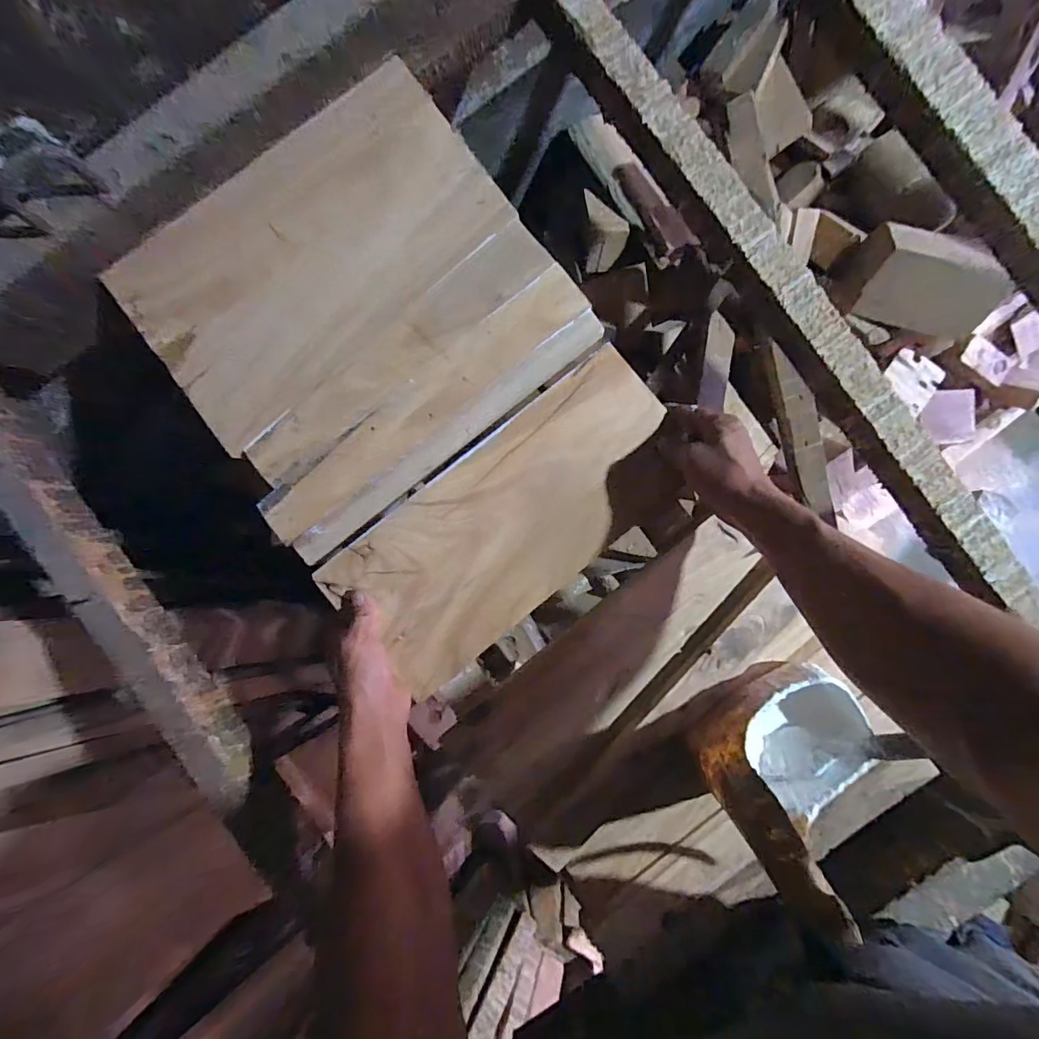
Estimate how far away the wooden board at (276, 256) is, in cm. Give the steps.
Edge pixels: (165, 364), (463, 139)
Actual size ≈ 39.3 cm
Size in the image = √((463 - 165)² + (364 - 139)²) = 373 px
Focal length ≈ 490 px
Depth = focal length × actual size / size in the image = 490 × 39.3 / 373 = 51.6 cm
